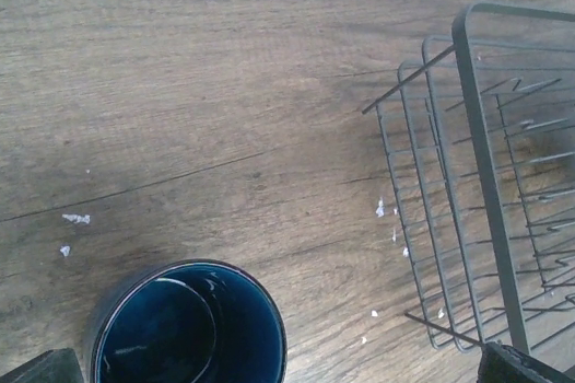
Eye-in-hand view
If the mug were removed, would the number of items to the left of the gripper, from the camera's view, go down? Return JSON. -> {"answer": "yes"}
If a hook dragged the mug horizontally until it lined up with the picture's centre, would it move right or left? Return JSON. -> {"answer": "right"}
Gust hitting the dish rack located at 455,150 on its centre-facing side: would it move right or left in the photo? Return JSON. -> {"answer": "right"}
